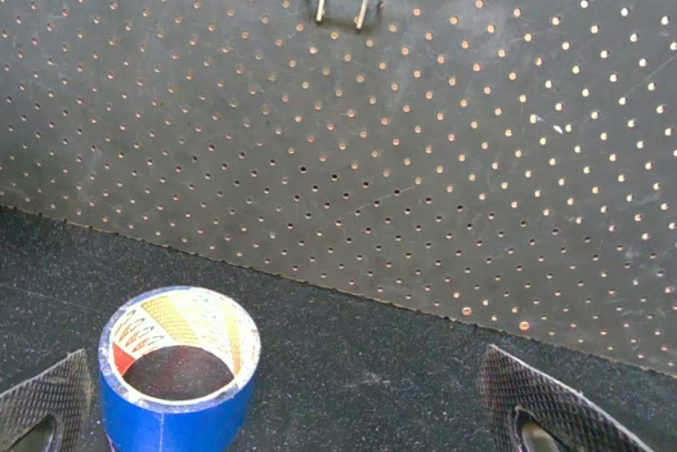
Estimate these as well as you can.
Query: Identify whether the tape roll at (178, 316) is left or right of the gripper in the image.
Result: left
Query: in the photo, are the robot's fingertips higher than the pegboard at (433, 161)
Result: no
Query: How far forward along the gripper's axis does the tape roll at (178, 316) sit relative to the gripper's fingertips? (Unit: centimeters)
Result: 13.8
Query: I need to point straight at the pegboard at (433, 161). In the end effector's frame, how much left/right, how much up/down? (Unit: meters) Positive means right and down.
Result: 0.106, 0.035
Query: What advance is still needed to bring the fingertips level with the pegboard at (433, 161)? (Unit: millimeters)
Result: 231
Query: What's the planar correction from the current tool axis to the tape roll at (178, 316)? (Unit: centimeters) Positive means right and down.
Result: -7.3, 10.8
